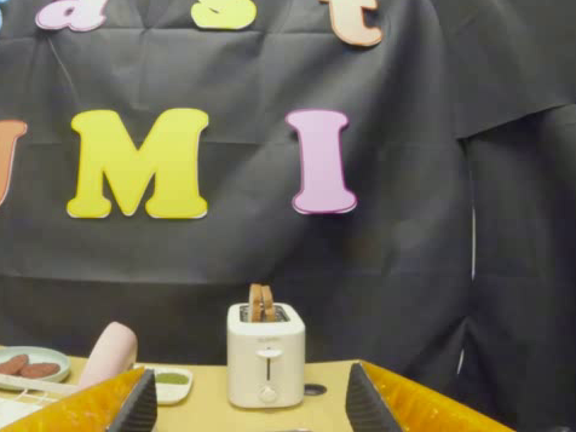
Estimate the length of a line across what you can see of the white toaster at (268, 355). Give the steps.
Real span ~ 11.8 cm
Opposite edges: (226, 355), (304, 355)
Span in pixels = 304 - 226 = 78 px
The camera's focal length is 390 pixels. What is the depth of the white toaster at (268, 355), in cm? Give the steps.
Depth = focal length * real span / span in pixels = 390 * 11.8 / 78 = 59.0 cm
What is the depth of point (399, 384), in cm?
11.9
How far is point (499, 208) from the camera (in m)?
0.829
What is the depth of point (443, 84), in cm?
97.3
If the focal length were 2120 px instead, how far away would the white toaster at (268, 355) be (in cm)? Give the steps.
Depth = focal length * real span / span in pixels = 2120 * 11.8 / 78 = 320.7 cm
